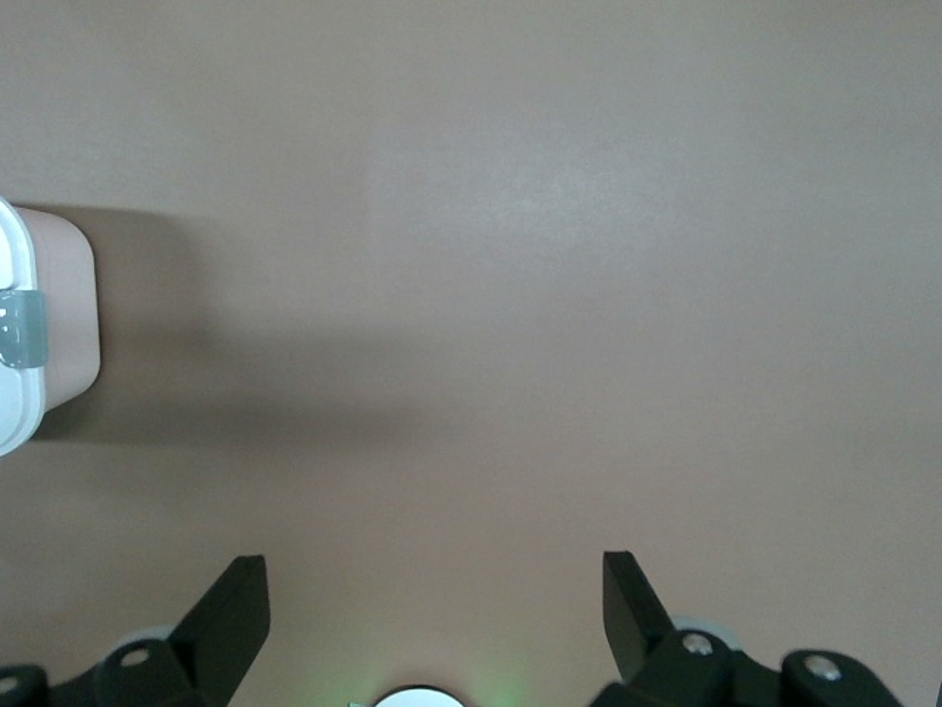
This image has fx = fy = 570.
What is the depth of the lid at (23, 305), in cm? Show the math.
Actual size ≈ 18.2 cm
Edges: (23, 224), (23, 442)
Apparent size = 442 − 224 = 218 px
Depth = focal length × actual size ÷ apparent size = 570 × 18.2 ÷ 218 = 47.6 cm
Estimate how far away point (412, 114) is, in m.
0.59
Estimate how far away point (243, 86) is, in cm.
57.6
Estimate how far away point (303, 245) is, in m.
0.61
